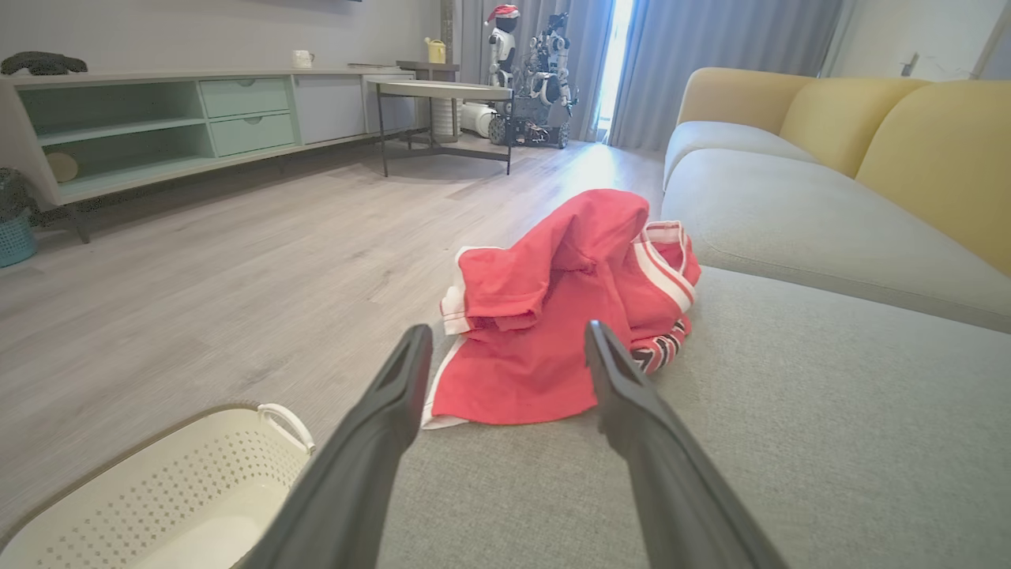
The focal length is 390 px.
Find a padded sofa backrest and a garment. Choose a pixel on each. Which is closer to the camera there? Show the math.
Padded sofa backrest: pixel (840, 107), depth ≈ 155.6 cm
Garment: pixel (602, 267), depth ≈ 26.3 cm
Comparison: 26.3 < 155.6
Answer: garment
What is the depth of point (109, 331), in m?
0.850
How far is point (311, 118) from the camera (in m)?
1.935
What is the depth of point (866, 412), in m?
0.264
